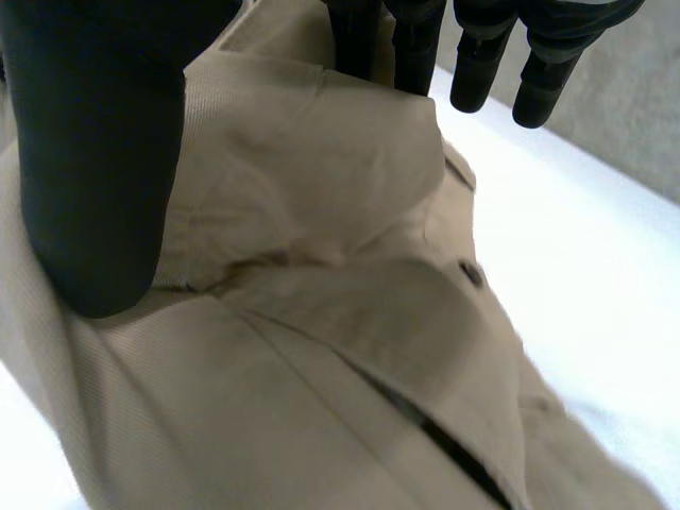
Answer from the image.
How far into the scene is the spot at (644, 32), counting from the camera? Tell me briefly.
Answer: About 53.4 centimetres from the camera.
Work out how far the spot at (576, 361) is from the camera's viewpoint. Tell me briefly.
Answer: It's roughly 24.6 centimetres from the lens.
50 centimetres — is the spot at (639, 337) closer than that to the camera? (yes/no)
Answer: yes
